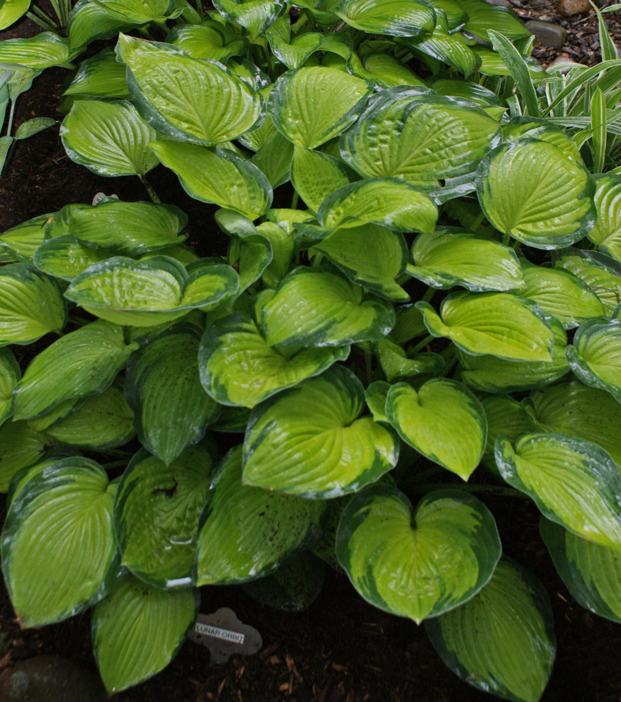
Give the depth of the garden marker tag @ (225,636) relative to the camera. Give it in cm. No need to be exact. Approx. 71 centimetres.
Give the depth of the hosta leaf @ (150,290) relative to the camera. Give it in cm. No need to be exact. Approx. 63 centimetres.
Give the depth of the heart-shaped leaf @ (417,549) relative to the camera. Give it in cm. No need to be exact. Approx. 61 centimetres.
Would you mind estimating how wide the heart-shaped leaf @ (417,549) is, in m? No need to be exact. Approx. 0.16 metres.
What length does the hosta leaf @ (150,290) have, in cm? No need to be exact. Approx. 17 centimetres.
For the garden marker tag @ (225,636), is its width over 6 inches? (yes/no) No.
